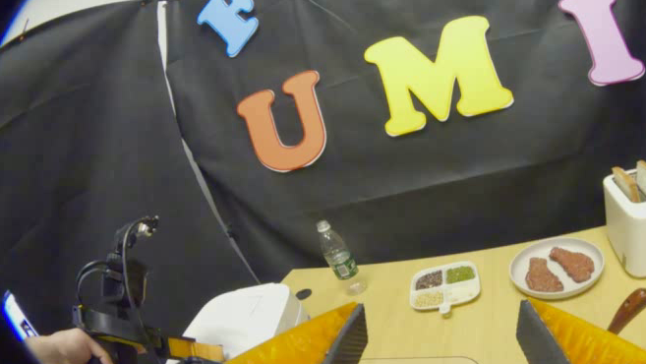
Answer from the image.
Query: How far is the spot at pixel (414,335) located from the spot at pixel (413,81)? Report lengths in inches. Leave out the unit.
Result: 28.6
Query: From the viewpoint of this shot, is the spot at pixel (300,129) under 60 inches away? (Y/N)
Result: Y
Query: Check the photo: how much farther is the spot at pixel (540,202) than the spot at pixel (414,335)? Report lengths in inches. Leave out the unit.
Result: 6.4
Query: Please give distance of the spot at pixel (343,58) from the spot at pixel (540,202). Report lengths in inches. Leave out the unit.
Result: 29.4
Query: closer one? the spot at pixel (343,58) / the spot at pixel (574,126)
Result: spot at pixel (574,126)
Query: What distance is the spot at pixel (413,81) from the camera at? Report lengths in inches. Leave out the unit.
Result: 32.0
